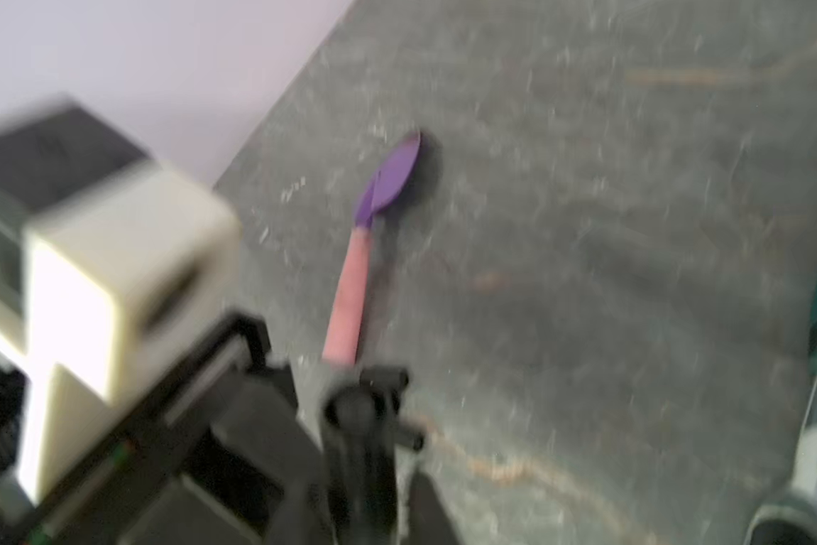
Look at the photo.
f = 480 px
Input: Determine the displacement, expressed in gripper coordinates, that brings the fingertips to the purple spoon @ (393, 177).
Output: 2.8cm right; 5.1cm down; 31.4cm forward
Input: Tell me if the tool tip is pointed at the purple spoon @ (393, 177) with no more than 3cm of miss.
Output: No
